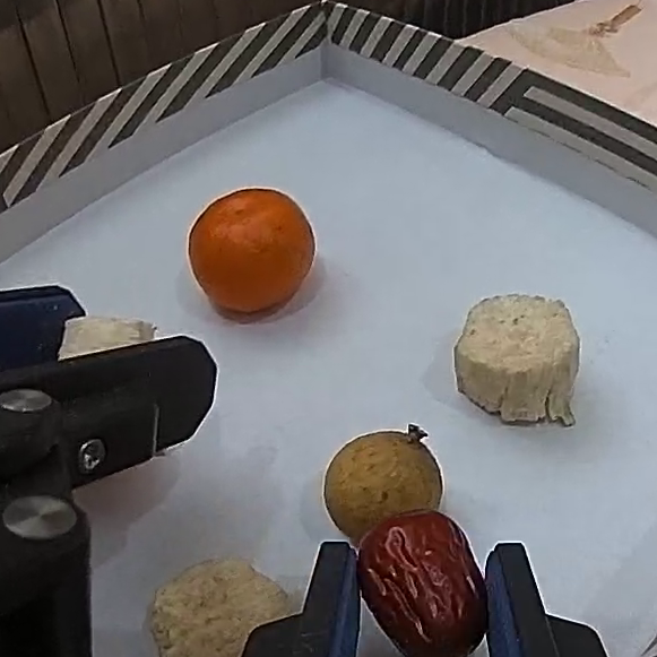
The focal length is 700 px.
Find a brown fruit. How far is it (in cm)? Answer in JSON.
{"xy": [418, 575], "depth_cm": 11.2}
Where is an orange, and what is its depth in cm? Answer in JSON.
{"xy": [249, 243], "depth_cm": 16.8}
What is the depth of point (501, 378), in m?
0.153
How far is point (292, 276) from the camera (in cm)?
17.6
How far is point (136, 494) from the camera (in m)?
0.152
